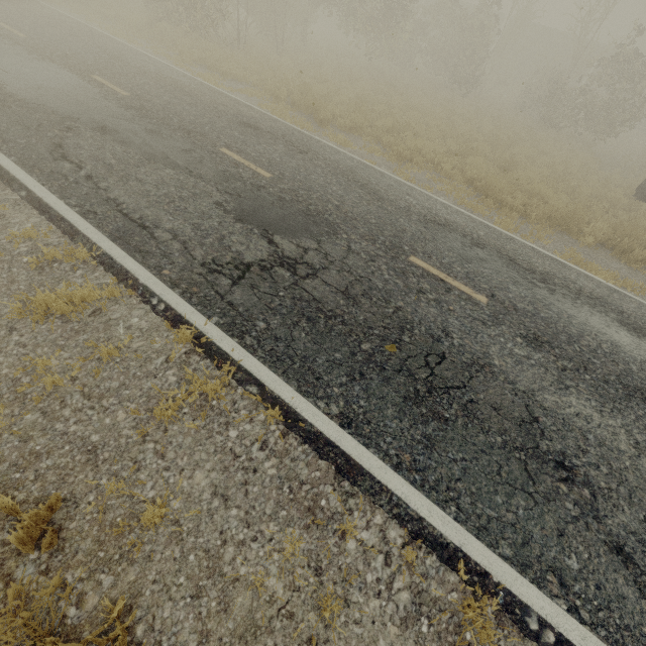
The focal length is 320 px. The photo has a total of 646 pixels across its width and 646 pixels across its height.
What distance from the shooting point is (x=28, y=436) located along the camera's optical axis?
288 cm

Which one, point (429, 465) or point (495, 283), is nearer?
point (429, 465)

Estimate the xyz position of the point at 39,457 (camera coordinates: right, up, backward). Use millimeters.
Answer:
(-2441, -1162, -2785)

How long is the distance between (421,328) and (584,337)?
9.99 feet

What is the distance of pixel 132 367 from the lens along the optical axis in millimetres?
3539

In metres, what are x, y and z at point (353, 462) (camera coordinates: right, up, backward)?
(0.31, -1.40, -3.22)

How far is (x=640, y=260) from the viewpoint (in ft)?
28.7

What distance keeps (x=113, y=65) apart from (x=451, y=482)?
45.4ft

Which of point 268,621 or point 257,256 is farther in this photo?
point 257,256

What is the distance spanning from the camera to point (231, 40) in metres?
15.9

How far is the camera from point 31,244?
442cm

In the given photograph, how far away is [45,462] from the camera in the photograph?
2.77 m

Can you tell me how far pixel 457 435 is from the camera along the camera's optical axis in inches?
142

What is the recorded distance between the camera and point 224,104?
9758 millimetres

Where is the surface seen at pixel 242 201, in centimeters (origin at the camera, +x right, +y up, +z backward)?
(-148, 225, -596)

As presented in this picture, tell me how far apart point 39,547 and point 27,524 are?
0.26 metres

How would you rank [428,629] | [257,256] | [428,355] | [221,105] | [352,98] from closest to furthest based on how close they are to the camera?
1. [428,629]
2. [428,355]
3. [257,256]
4. [221,105]
5. [352,98]

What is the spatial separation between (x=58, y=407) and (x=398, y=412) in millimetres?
3446

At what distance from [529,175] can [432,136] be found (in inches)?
151

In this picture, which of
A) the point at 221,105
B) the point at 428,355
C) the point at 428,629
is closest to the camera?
the point at 428,629

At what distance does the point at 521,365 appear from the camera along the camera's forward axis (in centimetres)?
455

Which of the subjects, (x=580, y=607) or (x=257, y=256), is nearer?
(x=580, y=607)
